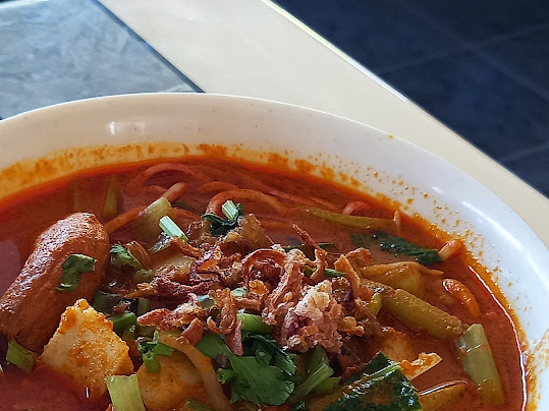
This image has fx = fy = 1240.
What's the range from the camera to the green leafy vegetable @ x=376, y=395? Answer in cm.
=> 36.7 cm, roughly.
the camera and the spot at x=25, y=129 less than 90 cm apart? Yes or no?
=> Yes.
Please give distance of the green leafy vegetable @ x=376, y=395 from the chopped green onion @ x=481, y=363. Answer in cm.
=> Around 4.4 cm.
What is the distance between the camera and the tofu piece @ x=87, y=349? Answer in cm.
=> 36.7 cm or so.
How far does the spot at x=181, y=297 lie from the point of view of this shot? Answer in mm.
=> 389 mm or so.
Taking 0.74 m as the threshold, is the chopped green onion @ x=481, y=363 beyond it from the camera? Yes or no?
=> No.
